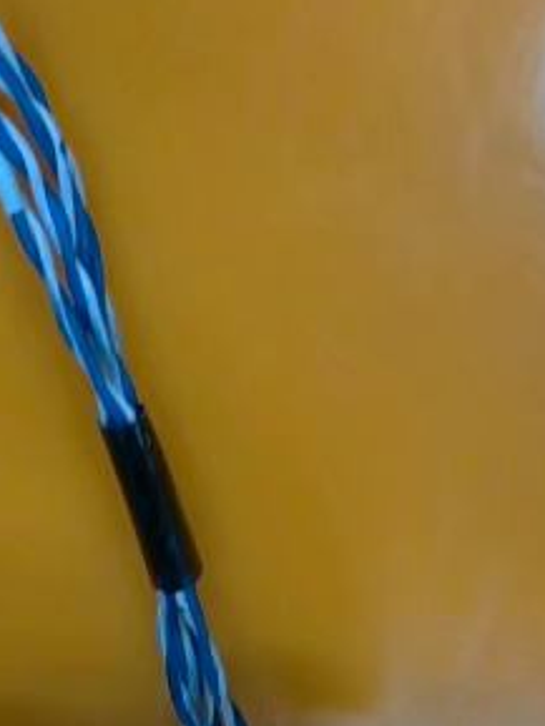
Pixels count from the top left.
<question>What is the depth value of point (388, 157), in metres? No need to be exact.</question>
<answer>About 0.10 m.</answer>
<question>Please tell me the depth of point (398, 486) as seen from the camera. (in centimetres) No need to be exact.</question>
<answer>About 11 cm.</answer>
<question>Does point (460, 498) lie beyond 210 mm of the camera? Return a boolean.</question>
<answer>False</answer>
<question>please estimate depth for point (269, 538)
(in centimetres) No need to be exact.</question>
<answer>About 11 cm.</answer>
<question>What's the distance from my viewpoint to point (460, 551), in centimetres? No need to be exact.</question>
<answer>About 12 cm.</answer>
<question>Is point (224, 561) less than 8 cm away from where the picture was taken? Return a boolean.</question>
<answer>False</answer>
